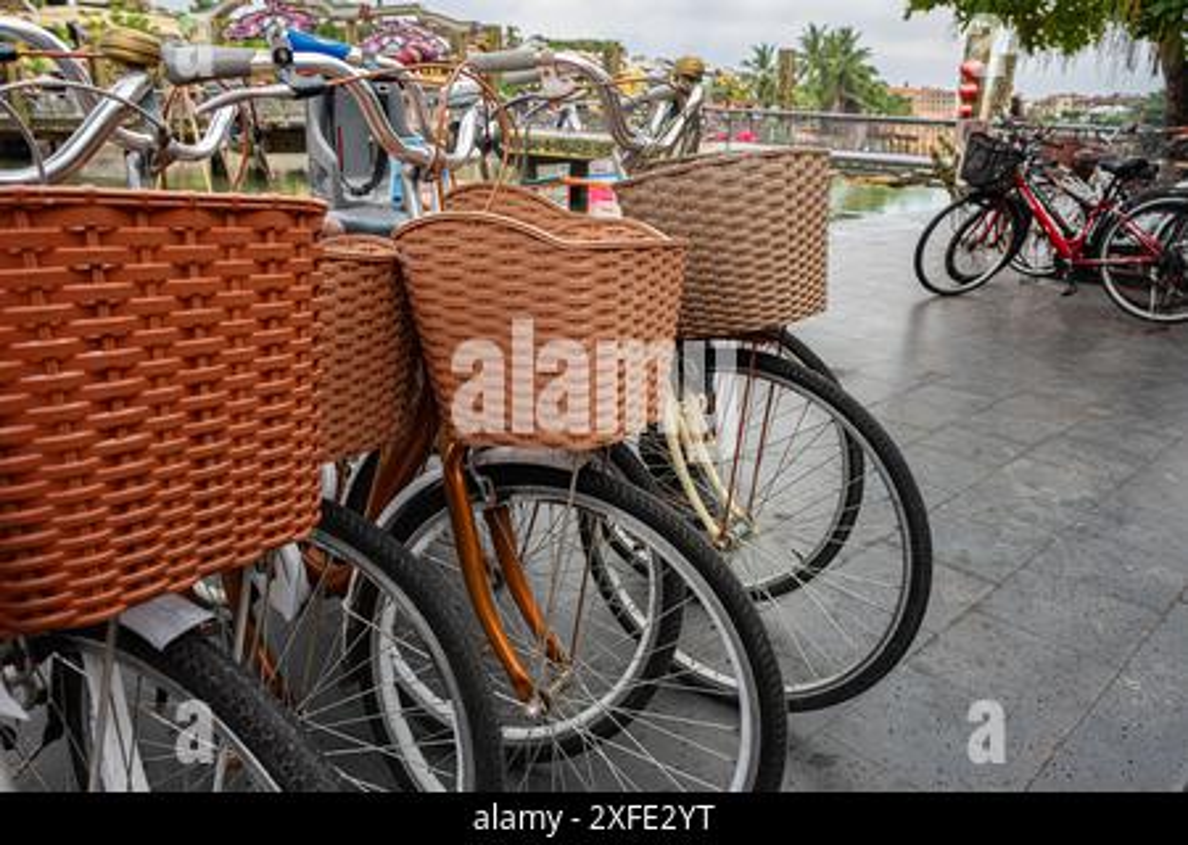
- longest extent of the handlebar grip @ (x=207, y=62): 0.4 feet
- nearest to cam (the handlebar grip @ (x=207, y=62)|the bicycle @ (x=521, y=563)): The handlebar grip
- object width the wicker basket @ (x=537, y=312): 1.1 feet
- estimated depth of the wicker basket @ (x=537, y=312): 4.4 feet
